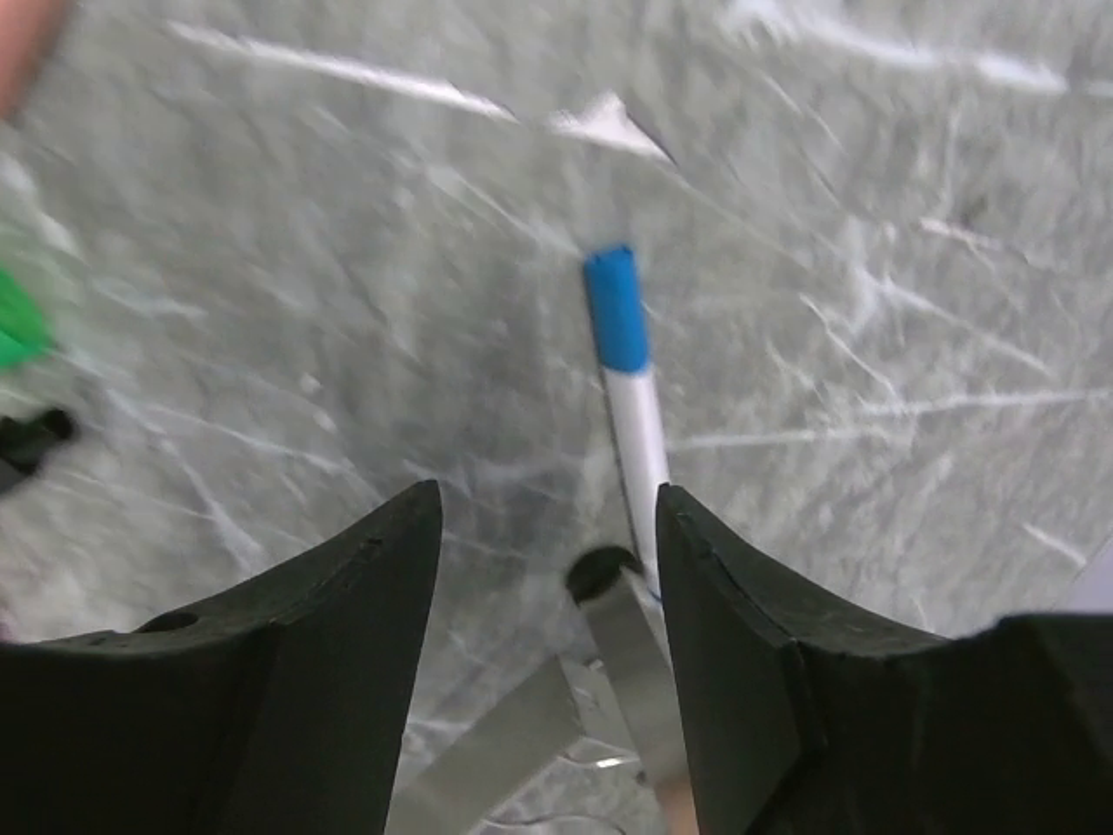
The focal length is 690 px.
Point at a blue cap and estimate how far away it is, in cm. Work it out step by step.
Pixel: (613, 268)
Opposite edges: (607, 250), (626, 372)
Size in pixels = sqrt((626 - 607)**2 + (372 - 250)**2) = 123 px
True size ~ 3.1 cm
Depth = focal length * true size / size in pixels = 690 * 3.1 / 123 = 17.4 cm
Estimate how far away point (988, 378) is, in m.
0.228
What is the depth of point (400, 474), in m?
0.180
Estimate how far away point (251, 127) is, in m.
0.130
